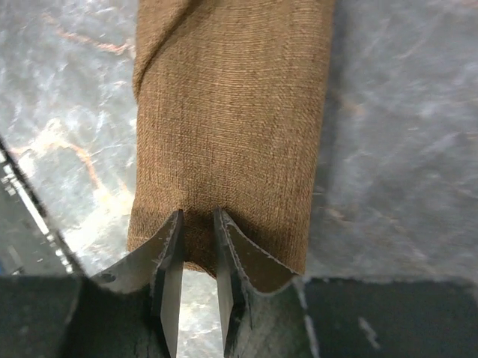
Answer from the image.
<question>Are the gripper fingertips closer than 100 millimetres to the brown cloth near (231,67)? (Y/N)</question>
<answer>Y</answer>
